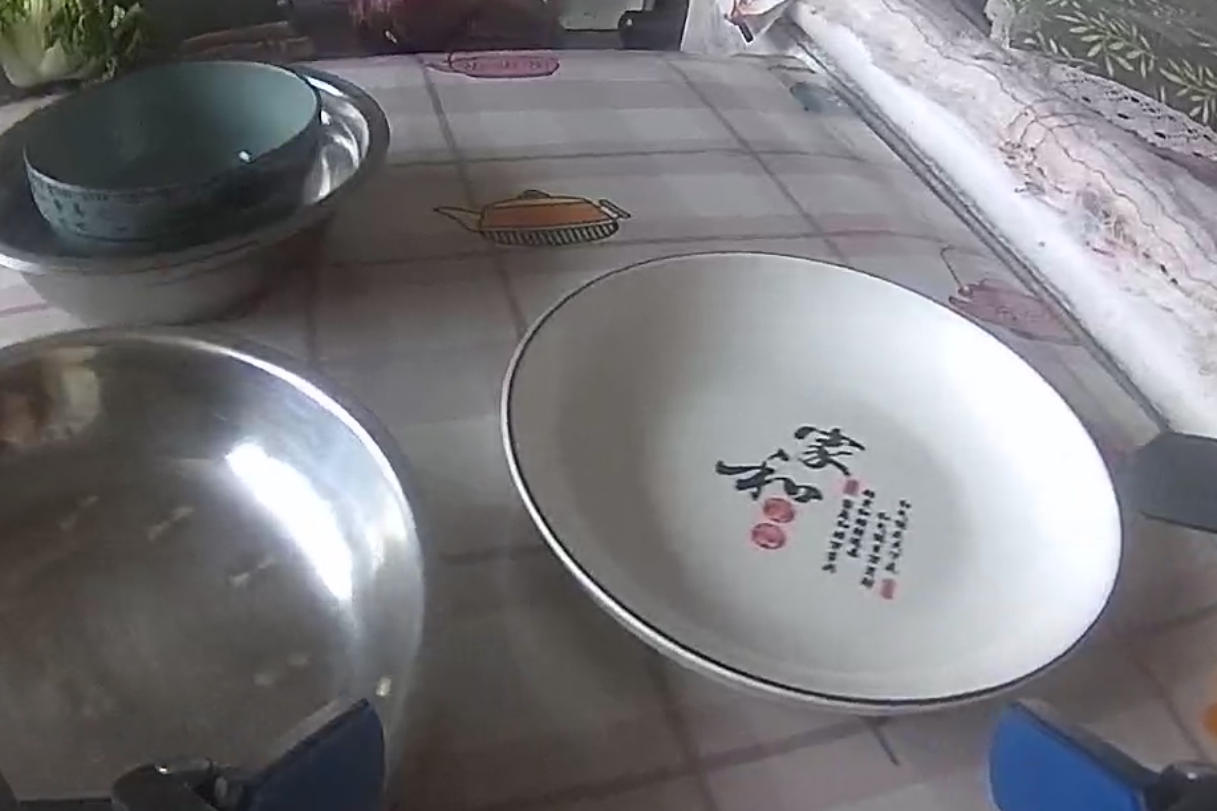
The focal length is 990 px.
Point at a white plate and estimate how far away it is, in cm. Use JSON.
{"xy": [792, 467], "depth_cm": 31.0}
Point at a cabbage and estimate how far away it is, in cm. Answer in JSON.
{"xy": [63, 12], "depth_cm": 50.6}
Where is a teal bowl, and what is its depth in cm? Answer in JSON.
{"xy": [165, 157], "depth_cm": 34.7}
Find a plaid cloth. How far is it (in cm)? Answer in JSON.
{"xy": [600, 810], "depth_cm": 22.3}
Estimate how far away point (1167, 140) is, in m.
0.520
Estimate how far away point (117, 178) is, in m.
0.328
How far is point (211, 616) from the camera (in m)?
0.235
